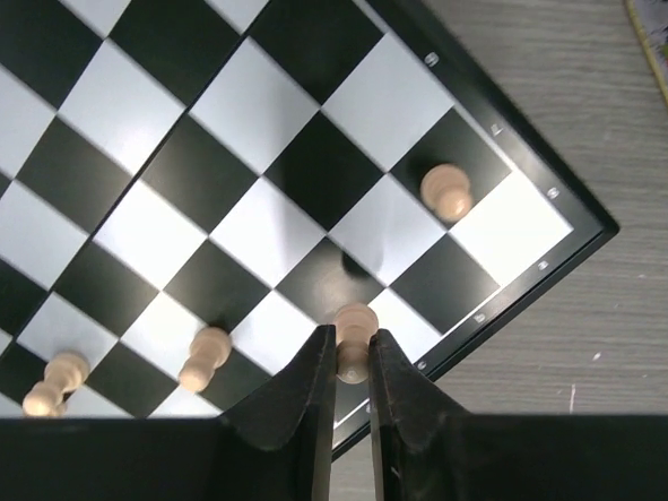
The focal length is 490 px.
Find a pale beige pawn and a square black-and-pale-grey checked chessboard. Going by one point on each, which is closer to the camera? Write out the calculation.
Pale beige pawn: at (211, 345), depth ≈ 19.1 cm
Square black-and-pale-grey checked chessboard: at (161, 157), depth ≈ 17.1 cm
Comparison: 17.1 < 19.1
Closer: square black-and-pale-grey checked chessboard
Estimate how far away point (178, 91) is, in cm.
16.2
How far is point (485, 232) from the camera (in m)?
0.180
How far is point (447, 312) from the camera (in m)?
0.194
